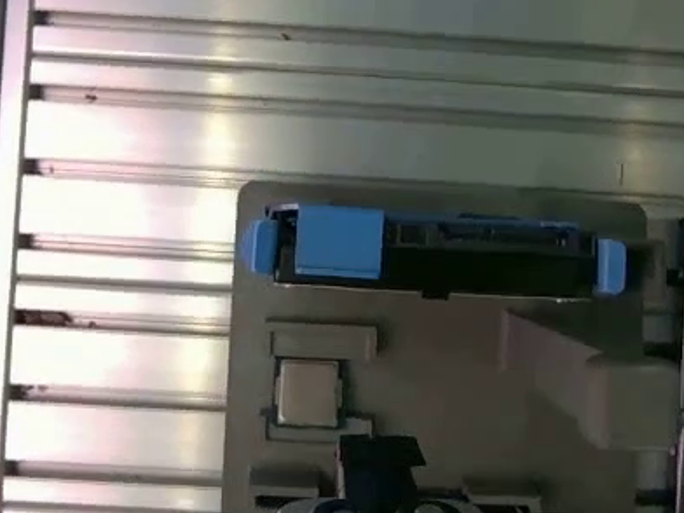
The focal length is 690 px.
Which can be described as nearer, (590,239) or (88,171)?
(590,239)

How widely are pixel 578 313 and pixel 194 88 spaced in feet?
0.78

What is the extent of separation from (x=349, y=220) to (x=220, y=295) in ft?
0.57

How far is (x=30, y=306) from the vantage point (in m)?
0.37

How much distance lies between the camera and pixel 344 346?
357 millimetres

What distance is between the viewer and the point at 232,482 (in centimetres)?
36.6

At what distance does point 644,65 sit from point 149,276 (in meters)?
0.29

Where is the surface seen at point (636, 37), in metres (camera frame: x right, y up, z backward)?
(0.160, 0.119, -0.369)

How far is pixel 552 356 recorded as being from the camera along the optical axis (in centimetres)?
29.3

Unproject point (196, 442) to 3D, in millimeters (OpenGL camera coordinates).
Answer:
(-77, -98, -373)

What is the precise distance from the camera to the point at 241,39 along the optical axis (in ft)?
1.19

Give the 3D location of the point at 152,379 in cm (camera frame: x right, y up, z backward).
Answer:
(-10.0, -6.5, -37.0)

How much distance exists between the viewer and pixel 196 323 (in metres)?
0.37

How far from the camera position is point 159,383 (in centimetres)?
37.1

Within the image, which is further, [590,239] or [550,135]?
[550,135]

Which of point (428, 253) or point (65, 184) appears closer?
point (428, 253)

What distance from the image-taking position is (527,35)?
0.37 m

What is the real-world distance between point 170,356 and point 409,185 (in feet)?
0.51

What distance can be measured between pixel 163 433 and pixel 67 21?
22.7cm

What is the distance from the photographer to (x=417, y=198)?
1.201 feet

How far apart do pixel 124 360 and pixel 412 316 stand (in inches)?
6.05
